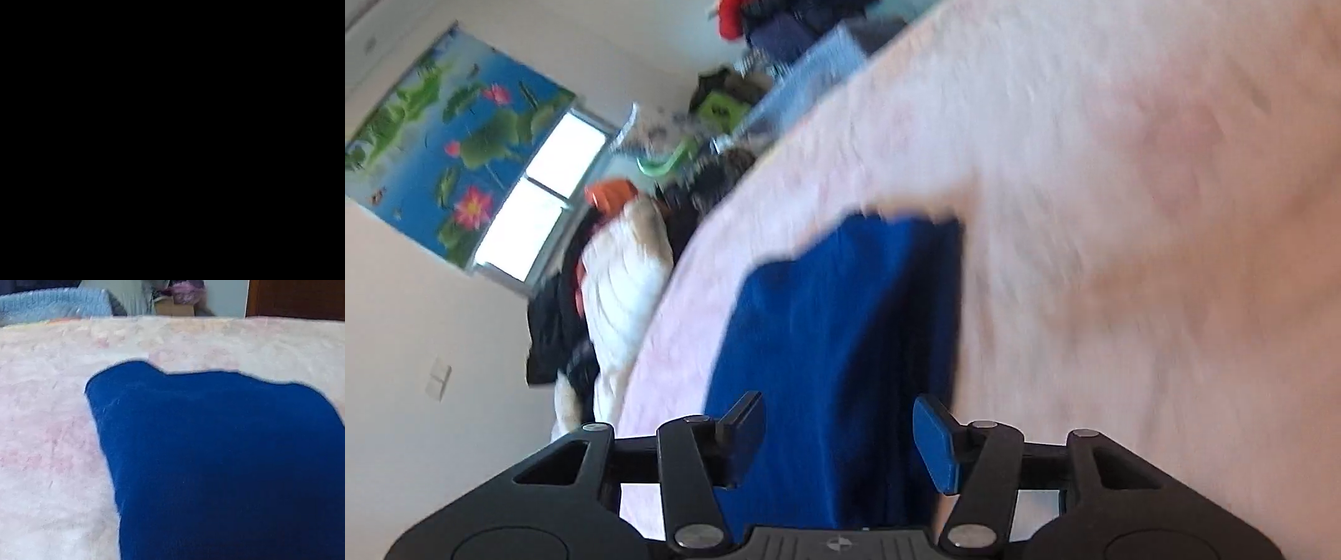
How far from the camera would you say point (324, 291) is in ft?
7.400

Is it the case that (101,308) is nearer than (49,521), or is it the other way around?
(49,521)

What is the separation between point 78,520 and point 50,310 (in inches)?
27.55

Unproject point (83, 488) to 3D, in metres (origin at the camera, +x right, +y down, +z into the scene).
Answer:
(-0.068, 0.051, 0.281)

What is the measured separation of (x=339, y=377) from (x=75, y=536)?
1.370 ft

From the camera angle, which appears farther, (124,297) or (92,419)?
(124,297)

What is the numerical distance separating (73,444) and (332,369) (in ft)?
1.256

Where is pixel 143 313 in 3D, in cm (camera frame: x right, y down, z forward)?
(-13.8, -51.7, 179.4)

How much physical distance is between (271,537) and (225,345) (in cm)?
39.6

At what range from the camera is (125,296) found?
173.9 cm

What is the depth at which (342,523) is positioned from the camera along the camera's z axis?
223mm

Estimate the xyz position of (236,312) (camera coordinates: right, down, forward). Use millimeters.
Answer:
(396, -692, 2351)

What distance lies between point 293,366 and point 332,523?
1.079ft

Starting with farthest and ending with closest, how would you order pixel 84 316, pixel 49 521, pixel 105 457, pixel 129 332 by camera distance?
pixel 84 316 → pixel 129 332 → pixel 105 457 → pixel 49 521

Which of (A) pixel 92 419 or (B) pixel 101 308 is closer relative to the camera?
(A) pixel 92 419

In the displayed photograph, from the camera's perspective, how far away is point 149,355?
0.507 m

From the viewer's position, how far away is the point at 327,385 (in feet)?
1.541

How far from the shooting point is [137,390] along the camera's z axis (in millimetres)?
330

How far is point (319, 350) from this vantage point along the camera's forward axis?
0.582m

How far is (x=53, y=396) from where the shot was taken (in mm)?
400

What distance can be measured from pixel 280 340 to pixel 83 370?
32.7 cm

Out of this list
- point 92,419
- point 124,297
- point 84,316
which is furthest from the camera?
point 124,297

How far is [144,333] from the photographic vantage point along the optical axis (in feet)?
1.933
